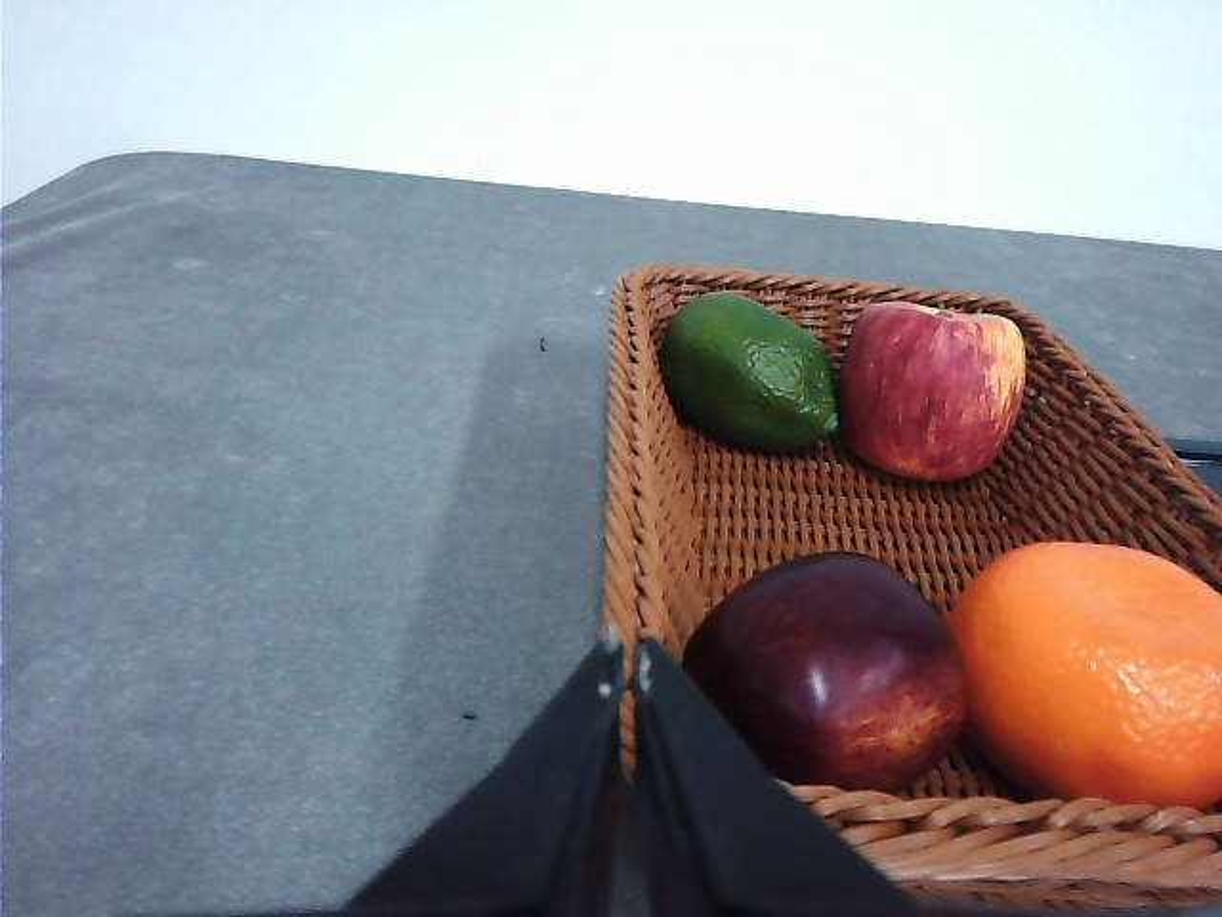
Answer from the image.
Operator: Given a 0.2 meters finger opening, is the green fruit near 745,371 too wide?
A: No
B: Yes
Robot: A: No
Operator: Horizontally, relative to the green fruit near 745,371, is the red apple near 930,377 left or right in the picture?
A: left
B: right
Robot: B: right
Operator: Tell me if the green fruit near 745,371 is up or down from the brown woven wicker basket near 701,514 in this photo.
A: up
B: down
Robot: A: up
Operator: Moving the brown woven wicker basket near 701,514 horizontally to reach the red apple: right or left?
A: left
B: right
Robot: B: right
